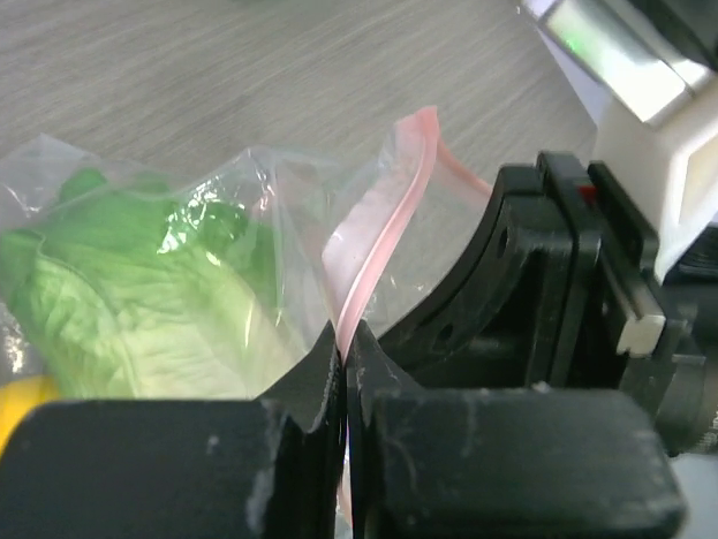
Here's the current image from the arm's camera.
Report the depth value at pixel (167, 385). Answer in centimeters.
26.6 cm.
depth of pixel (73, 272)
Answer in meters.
0.255 m.
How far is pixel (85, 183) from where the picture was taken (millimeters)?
284 mm.
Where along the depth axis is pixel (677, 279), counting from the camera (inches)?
4.7 in.
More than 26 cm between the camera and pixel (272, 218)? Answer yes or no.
Yes.
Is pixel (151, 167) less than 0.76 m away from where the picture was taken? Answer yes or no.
Yes.
